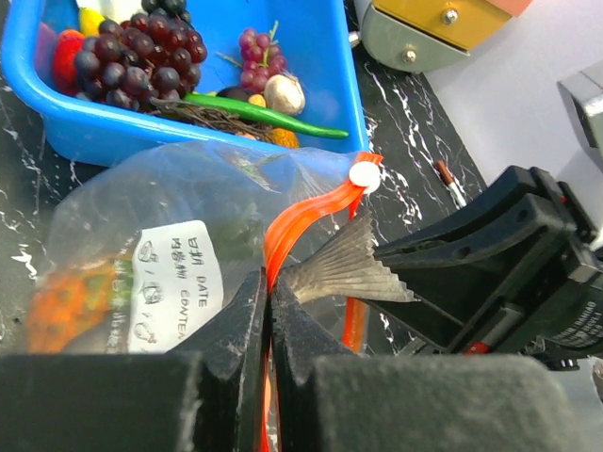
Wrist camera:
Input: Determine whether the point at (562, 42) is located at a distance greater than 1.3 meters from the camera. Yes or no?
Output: No.
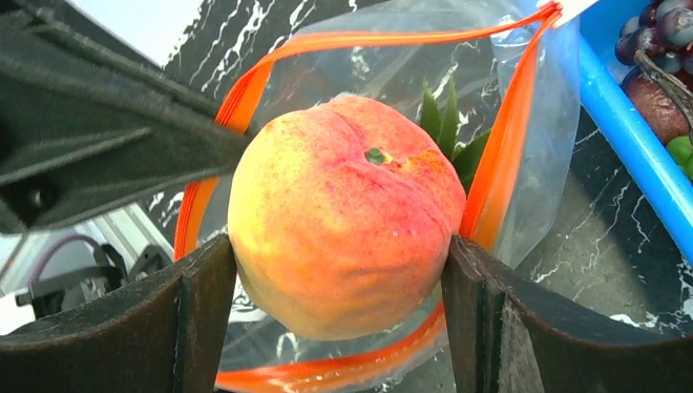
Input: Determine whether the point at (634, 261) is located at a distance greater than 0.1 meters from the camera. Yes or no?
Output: Yes.
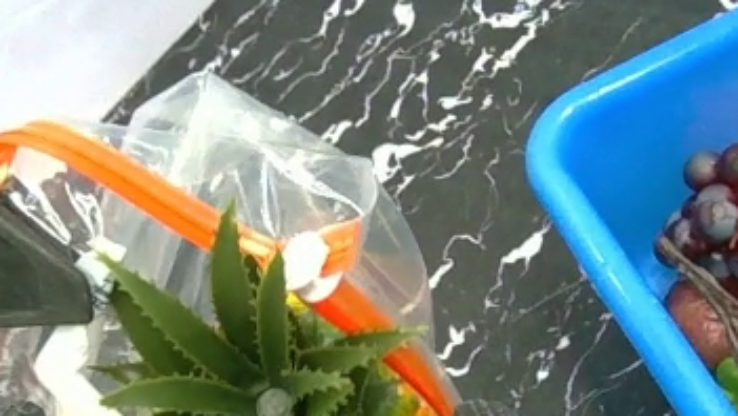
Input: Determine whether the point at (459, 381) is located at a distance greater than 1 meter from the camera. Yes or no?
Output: No.
